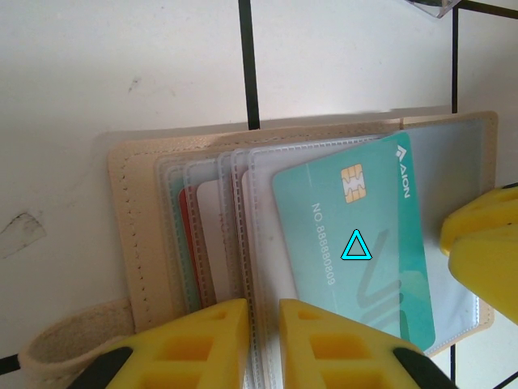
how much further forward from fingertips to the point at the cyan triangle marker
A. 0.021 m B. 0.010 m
A.
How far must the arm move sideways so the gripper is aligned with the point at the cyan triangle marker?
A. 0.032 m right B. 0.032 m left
A.
